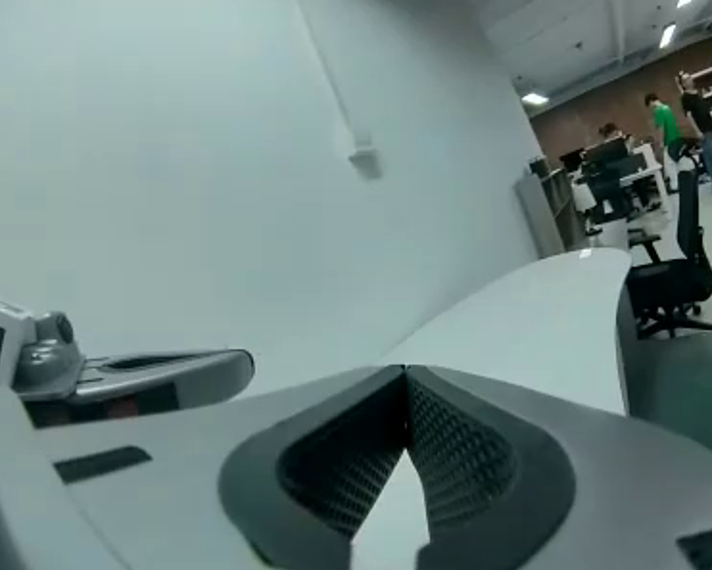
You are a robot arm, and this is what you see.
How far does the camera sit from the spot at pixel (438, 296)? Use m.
It's roughly 0.92 metres from the lens.
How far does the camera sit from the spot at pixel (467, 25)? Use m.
It's roughly 1.43 metres from the lens.
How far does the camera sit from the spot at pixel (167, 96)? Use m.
It's roughly 0.51 metres from the lens.
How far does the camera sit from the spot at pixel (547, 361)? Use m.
It's roughly 0.44 metres from the lens.
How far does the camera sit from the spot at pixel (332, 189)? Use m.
It's roughly 0.74 metres from the lens.
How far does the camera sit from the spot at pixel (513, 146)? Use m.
It's roughly 1.48 metres from the lens.
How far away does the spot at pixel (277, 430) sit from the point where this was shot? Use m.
That's 0.08 metres.
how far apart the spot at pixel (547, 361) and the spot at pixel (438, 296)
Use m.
The distance is about 0.49 metres.
